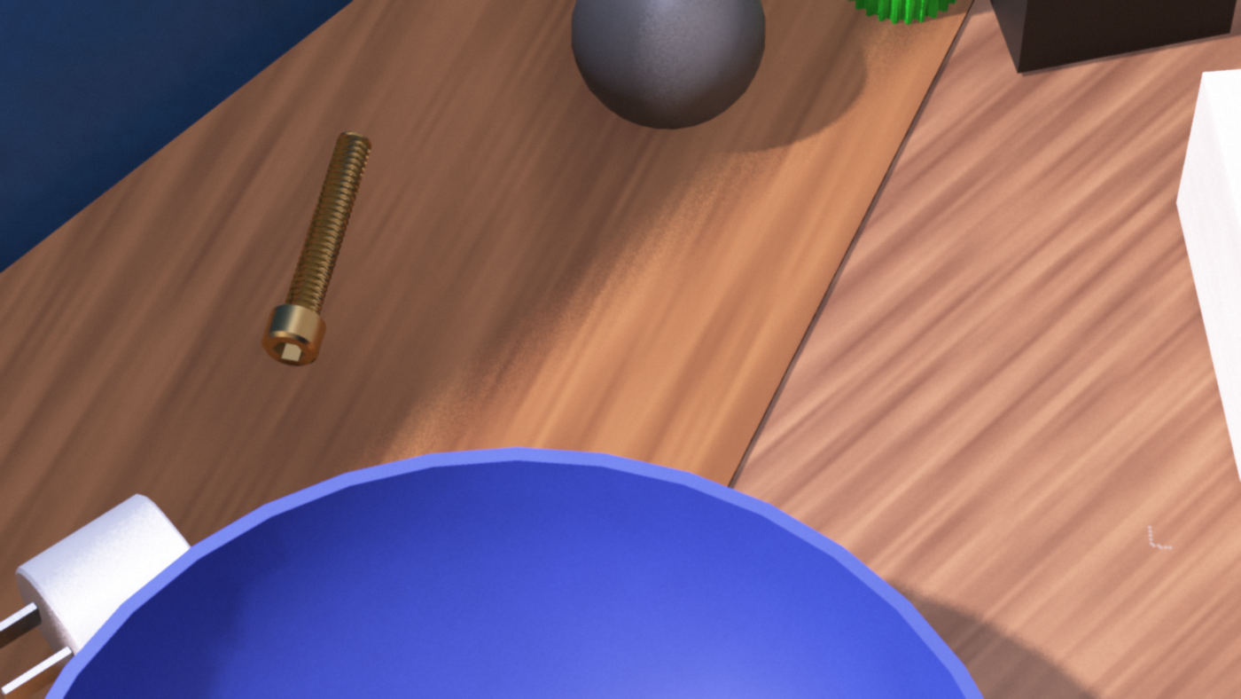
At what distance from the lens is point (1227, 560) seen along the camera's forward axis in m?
0.768

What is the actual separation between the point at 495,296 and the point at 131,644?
0.137 metres

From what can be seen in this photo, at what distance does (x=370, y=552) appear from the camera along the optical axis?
72.6cm

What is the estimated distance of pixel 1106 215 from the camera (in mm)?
817

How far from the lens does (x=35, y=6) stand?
2.486ft

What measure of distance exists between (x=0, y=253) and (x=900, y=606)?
0.732ft

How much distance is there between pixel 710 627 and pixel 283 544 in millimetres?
85

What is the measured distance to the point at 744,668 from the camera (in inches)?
28.58

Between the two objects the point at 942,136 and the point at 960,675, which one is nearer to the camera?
the point at 960,675

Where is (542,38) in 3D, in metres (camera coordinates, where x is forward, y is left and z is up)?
(0.843, 0.018, 0.070)

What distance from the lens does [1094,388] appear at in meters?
0.792

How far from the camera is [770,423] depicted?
0.787 m

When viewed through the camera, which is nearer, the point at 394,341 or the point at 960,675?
the point at 960,675

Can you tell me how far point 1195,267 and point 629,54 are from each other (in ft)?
0.428

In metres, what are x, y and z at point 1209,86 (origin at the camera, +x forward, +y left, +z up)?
(0.777, -0.123, 0.055)

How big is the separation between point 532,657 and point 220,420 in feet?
0.315

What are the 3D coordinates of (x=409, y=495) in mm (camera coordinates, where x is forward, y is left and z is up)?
(721, 41, -28)

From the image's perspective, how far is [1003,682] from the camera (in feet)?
2.468

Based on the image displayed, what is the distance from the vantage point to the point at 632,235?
813 mm

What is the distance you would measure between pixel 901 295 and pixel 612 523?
111 millimetres

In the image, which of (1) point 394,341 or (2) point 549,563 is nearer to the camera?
(2) point 549,563
